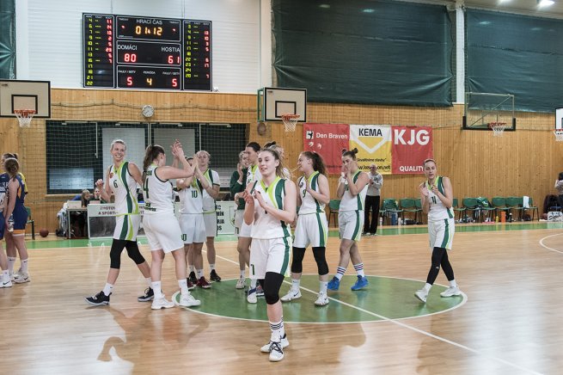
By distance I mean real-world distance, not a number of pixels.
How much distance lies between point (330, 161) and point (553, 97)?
30.6 feet

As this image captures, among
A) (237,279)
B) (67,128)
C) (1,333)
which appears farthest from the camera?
(67,128)

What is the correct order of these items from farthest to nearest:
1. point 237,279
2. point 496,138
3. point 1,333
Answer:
point 496,138 > point 237,279 > point 1,333

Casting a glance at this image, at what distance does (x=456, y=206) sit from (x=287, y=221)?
16191 mm

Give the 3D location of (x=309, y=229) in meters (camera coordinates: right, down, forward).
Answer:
(0.33, 0.51, 7.17)

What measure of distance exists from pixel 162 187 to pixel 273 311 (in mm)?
2331

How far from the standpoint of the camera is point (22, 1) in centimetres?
1630

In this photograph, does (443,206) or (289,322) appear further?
(443,206)

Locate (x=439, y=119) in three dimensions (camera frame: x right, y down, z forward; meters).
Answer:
(5.48, -2.34, 20.44)

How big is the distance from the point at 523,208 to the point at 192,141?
38.9 ft

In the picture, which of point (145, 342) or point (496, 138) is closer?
point (145, 342)

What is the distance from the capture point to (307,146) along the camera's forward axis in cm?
1866

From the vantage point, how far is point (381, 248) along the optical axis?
13.1 metres

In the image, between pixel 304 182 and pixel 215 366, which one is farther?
pixel 304 182

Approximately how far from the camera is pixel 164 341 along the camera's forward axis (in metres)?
5.59

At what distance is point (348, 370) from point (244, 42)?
14.9 metres

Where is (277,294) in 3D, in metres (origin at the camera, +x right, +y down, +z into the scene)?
(-0.04, 0.92, 5.08)

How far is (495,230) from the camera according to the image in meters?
17.2

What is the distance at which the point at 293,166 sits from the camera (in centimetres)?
1870

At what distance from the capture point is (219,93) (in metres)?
17.7

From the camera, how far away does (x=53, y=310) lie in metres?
7.06

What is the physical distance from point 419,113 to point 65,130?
37.5 ft

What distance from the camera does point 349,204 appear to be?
7.98m
